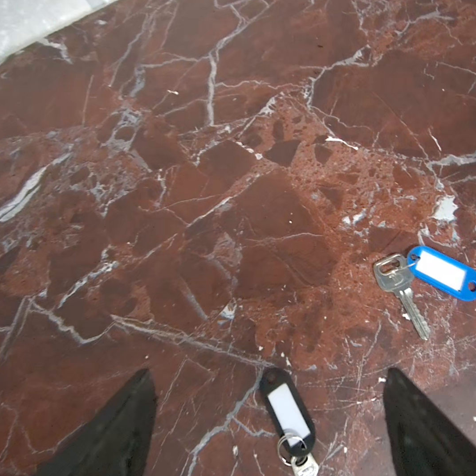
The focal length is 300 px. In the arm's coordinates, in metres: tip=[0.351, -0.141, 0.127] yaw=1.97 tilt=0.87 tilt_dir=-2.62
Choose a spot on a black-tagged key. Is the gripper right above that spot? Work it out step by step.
Black-tagged key: at (288, 412)
Spot straight below the gripper: (291, 367)
Offset right in the picture ≈ -0.003 m
Offset up in the picture ≈ -0.025 m
Picture right, in the arm's axes = (cos(yaw), sin(yaw)) = (cos(1.97), sin(1.97)) = (-0.389, 0.921)
Picture up, in the arm's axes = (-sin(yaw), cos(yaw)) = (-0.921, -0.389)
Move = offset right · picture right + offset up · picture up = -0.003 · (-0.389, 0.921) + (-0.025) · (-0.921, -0.389) = (0.024, 0.007) m
Goal = tip + move = (0.351, -0.141) + (0.024, 0.007) = (0.375, -0.134) m
Length of the move = √(0.024² + 0.007²) = 0.025 m
Lined up (within 0.02 m)? 0.025 ≥ 0.02, so no
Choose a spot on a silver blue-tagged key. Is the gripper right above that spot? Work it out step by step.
Silver blue-tagged key: at (443, 273)
Spot straight below the gripper: (291, 367)
Offset right in the picture ≈ 0.106 m
Offset up in the picture ≈ 0.053 m
Picture right, in the arm's axes = (cos(yaw), sin(yaw)) = (cos(1.97), sin(1.97)) = (-0.389, 0.921)
Picture up, in the arm's axes = (-sin(yaw), cos(yaw)) = (-0.921, -0.389)
Move = offset right · picture right + offset up · picture up = 0.106 · (-0.389, 0.921) + 0.053 · (-0.921, -0.389) = (-0.090, 0.077) m
Goal = tip + move = (0.351, -0.141) + (-0.090, 0.077) = (0.261, -0.064) m
Length of the move = √((-0.090)² + 0.077²) = 0.118 m
Lined up (within 0.02 m)? 0.118 ≥ 0.02, so no
